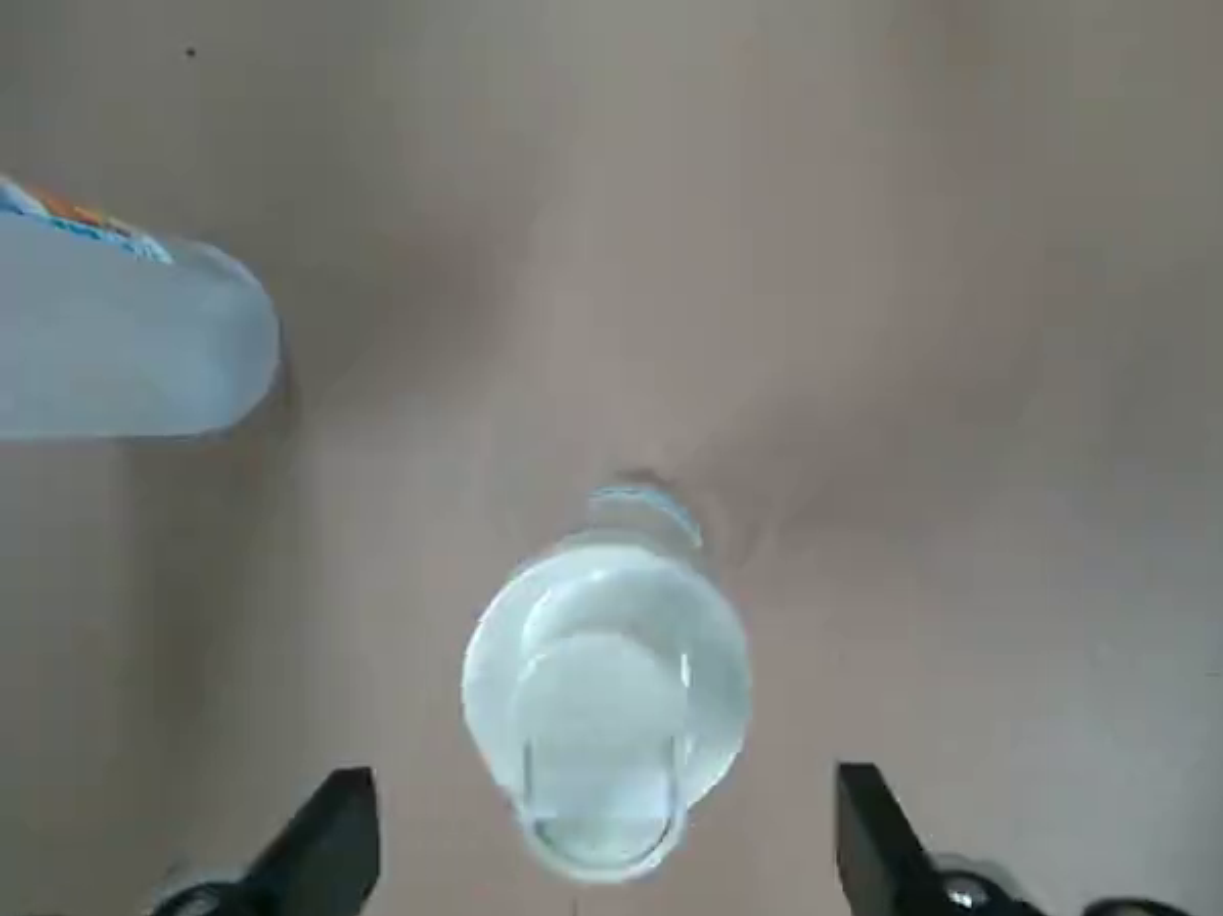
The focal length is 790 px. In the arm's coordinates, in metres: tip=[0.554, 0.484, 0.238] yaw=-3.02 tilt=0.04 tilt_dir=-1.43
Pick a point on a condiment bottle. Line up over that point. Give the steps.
Condiment bottle: pixel (604, 696)
Going straight down, the gripper lands at: (616, 755)
Offset right in the image ≈ -0.003 m
Offset up in the image ≈ 0.012 m
Image right, in the arm's axes = (cos(yaw), sin(yaw)) = (cos(-3.02), sin(-3.02)) = (-0.993, -0.121)
Image up, in the arm's axes = (-sin(yaw), cos(yaw)) = (0.121, -0.993)
Move = offset right × image right + offset up × image up = -0.003 × (-0.993, -0.121) + 0.012 × (0.121, -0.993) = (0.004, -0.012) m
Target = tip + move = (0.554, 0.484) + (0.004, -0.012) = (0.558, 0.472) m
Distance to move = √(0.004² + (-0.012)²) = 0.013 m
Lined up to begin with (within 0.02 m)? 0.013 < 0.02, so yes
